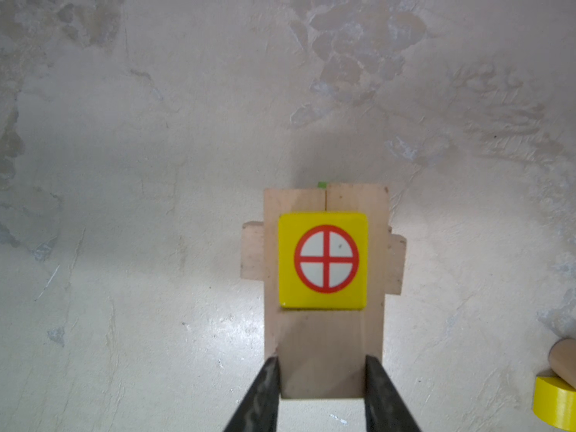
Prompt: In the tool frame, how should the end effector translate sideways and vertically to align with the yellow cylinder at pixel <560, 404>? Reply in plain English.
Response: To center the yellow cylinder at pixel <560, 404> on the tool axis, the gripper moves 18.0 centimetres to the right and 11.1 centimetres down.

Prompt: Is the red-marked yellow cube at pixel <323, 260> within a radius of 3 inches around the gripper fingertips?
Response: Yes

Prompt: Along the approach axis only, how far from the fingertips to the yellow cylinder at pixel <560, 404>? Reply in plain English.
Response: To be level with the yellow cylinder at pixel <560, 404>, the gripper must still advance 5.5 centimetres.

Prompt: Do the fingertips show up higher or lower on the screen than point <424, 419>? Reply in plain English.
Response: The fingertips are higher in the image.

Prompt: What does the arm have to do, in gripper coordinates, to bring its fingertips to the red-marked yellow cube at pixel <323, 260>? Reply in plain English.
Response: In the end effector's own frame, reaching the red-marked yellow cube at pixel <323, 260> takes a move of 0.1 centimetres to the right, 4.1 centimetres up and 0.9 centimetres forward.

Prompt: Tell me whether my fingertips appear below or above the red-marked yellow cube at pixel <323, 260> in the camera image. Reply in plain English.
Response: In the camera image, the fingertips are below the red-marked yellow cube at pixel <323, 260>.

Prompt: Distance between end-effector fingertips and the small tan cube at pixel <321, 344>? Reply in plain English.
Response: The separation between the fingertips and the small tan cube at pixel <321, 344> measures 1.6 centimetres.

